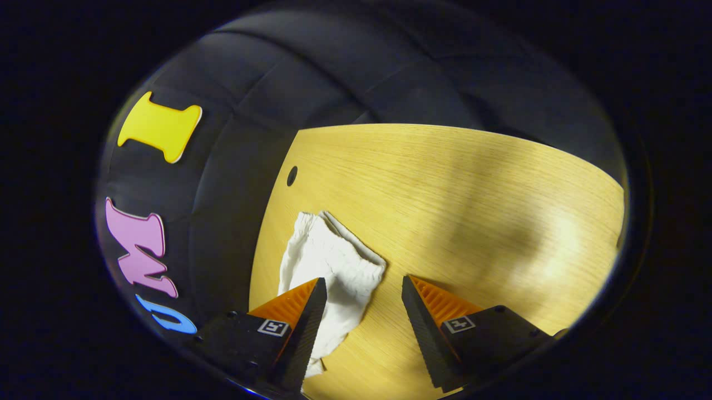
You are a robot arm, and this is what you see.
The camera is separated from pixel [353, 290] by 149 millimetres.
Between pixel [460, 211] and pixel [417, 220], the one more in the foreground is pixel [460, 211].
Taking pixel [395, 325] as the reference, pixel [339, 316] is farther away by 33 millimetres.
